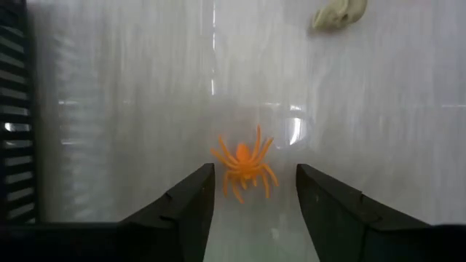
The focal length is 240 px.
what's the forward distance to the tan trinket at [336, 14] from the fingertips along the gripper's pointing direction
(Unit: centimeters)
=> 1.7 cm
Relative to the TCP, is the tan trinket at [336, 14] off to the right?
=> yep
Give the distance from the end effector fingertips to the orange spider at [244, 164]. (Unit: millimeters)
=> 8 mm
